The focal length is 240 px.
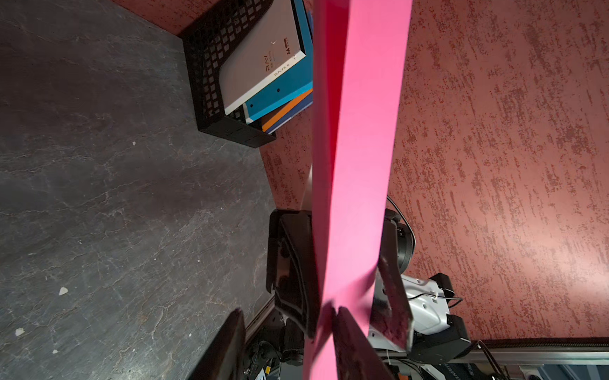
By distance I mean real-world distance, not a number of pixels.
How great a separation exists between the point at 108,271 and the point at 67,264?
5.0 centimetres

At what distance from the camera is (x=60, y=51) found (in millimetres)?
341

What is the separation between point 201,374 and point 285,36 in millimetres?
523

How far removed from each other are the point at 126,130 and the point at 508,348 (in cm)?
104.7

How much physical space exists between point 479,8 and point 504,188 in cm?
44.4

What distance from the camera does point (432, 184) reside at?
2.348 feet

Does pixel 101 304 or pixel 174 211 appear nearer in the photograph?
pixel 101 304

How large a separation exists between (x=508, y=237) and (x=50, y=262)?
952 millimetres

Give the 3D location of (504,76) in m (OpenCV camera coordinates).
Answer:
(0.510, -0.273, 0.635)

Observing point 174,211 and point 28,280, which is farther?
point 174,211

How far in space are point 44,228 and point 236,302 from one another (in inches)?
14.97

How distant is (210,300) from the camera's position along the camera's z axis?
1.592 feet

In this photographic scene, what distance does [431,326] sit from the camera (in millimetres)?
357

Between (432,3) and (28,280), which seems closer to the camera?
(28,280)

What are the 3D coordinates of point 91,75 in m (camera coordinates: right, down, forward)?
(-0.363, -0.183, 0.375)

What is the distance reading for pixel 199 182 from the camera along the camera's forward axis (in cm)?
53.8

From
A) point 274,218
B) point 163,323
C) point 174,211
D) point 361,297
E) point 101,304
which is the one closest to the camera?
point 361,297

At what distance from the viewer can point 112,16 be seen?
1.426 feet

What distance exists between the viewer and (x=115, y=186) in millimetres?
368

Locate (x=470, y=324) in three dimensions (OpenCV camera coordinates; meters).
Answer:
(0.481, 0.368, 0.727)

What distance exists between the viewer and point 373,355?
2.80 inches

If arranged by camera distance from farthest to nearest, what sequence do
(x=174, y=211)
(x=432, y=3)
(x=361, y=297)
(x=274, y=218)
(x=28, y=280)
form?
(x=432, y=3)
(x=174, y=211)
(x=28, y=280)
(x=274, y=218)
(x=361, y=297)

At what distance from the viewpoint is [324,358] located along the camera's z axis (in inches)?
4.24
